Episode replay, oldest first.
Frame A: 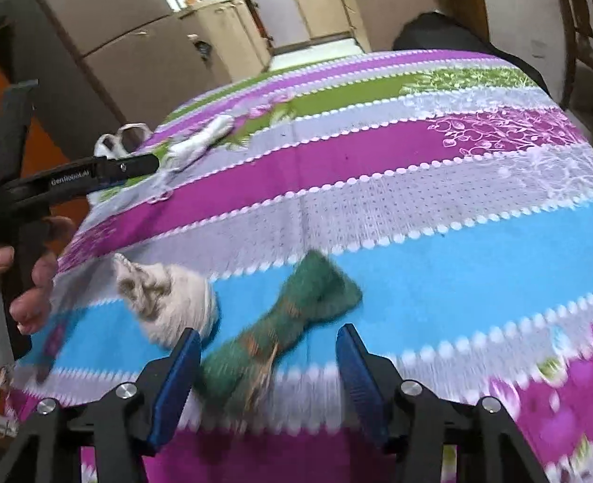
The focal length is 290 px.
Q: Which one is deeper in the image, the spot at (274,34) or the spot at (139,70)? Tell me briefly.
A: The spot at (274,34) sits farther back.
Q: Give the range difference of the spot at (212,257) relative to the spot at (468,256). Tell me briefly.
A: Just about 5.5 centimeters.
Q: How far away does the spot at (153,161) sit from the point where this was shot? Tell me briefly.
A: I'd say 21.7 centimeters.
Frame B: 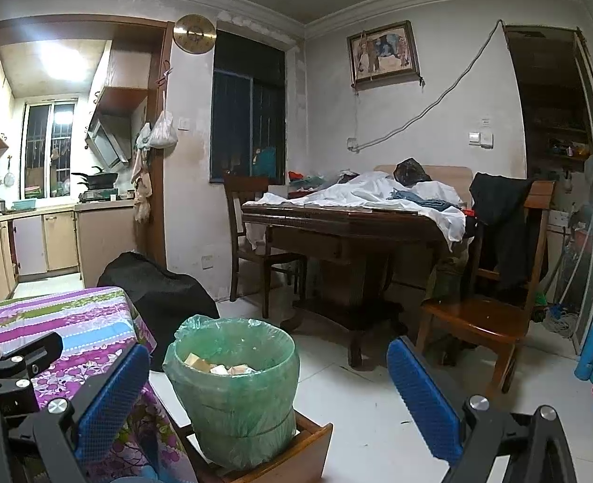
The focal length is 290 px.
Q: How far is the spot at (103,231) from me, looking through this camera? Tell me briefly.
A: Approximately 167.3 centimeters.
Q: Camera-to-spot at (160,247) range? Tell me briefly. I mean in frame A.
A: That's 21.5 centimeters.
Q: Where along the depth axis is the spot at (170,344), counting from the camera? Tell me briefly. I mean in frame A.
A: It's about 13.3 centimeters away.
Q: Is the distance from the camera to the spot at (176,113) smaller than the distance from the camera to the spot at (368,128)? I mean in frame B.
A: yes
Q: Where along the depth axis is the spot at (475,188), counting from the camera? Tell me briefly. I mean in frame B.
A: That's 113.1 centimeters.
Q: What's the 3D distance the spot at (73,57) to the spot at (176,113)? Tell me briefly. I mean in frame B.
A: About 170.3 centimeters, straight-line.
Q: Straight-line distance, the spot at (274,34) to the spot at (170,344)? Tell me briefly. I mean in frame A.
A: Straight line: 309.5 centimeters.
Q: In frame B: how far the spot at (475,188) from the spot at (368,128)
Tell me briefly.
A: approx 116.6 centimeters
